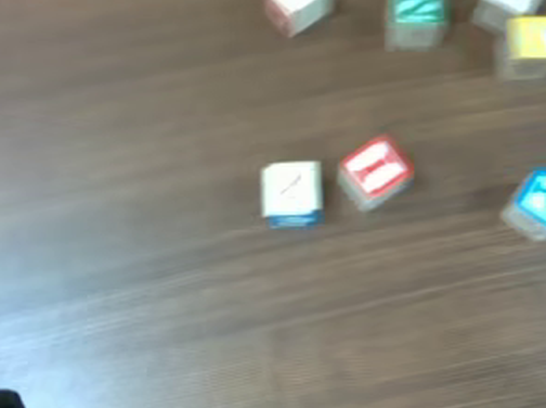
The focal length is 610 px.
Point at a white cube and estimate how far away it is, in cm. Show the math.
Position in the image: (292, 191)
Edge pixels: (291, 162), (291, 227)
Size in the image = 227 - 162 = 65 px
Real size ≈ 3.9 cm
Distance from the camera = focal length · real size / size in the image = 610 · 3.9 / 65 = 36.6 cm
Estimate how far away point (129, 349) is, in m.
0.362
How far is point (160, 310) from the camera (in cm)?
36.8
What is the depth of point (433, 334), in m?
0.366
